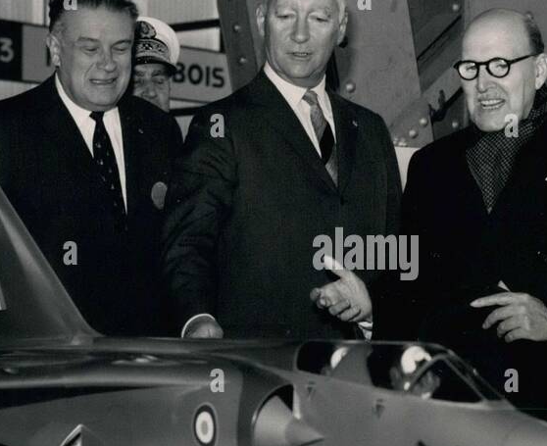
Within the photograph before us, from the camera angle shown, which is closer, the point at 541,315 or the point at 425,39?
the point at 541,315

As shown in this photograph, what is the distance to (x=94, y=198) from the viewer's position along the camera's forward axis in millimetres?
3417

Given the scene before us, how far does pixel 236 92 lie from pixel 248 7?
0.55 metres

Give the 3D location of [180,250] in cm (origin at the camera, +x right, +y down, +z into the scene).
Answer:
(-25, 7, 313)

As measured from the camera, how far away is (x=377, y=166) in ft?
10.4

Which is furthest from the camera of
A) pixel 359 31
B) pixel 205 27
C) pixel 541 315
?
pixel 205 27

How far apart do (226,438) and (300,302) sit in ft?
1.64

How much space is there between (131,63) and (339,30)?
0.68 meters

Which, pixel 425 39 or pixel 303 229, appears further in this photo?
pixel 425 39

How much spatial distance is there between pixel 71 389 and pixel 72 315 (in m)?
0.31

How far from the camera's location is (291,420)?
105 inches

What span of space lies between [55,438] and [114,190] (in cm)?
72

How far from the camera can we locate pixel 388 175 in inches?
125

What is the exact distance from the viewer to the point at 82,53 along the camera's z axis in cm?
334

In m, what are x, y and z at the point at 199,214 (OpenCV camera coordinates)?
(-0.20, -0.02, 3.13)

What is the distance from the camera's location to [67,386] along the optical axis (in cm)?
314

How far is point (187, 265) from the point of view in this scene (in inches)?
122

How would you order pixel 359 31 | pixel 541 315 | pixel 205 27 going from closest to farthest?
pixel 541 315
pixel 359 31
pixel 205 27

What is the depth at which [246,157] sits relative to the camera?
311 centimetres

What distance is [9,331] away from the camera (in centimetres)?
352

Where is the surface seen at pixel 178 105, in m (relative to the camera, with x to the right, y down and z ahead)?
(-0.38, -0.48, 4.85)

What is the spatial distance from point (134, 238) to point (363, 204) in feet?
2.24

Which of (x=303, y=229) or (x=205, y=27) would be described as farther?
(x=205, y=27)
